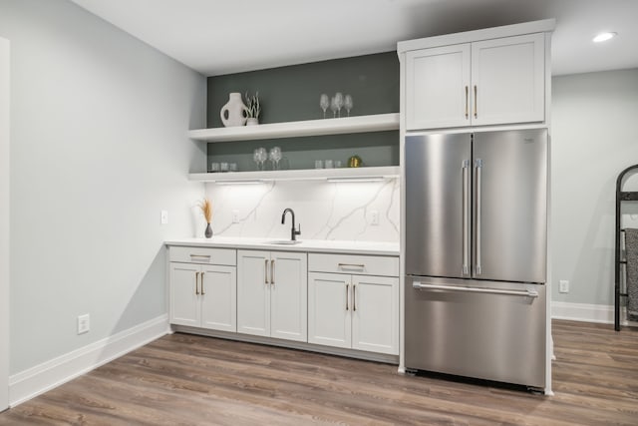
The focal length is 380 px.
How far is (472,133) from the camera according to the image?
8.29ft

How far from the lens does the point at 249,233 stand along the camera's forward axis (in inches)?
154

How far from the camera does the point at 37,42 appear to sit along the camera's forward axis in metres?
2.39

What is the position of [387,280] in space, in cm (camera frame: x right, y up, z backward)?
(51, -51, -282)

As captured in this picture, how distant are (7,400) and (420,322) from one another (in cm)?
261

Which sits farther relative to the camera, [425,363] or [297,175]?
[297,175]

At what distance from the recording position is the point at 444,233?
8.48 ft

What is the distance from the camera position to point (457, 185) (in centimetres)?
254

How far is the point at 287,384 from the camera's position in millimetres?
2541

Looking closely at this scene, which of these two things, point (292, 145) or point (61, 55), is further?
point (292, 145)

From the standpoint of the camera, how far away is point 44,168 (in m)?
2.44

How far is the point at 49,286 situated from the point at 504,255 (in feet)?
9.86

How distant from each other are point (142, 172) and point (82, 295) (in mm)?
1105

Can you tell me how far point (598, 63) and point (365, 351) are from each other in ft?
11.5

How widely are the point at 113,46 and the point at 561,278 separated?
4.78 meters

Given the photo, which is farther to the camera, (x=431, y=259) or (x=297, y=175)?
(x=297, y=175)

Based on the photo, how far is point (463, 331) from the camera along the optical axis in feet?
8.39

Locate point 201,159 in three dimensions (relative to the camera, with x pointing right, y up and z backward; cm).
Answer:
(-127, 58, -407)

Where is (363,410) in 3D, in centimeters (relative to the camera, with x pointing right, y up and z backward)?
(26, -117, -222)

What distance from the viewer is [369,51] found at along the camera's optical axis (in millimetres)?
3441

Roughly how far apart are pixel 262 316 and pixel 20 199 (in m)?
1.89
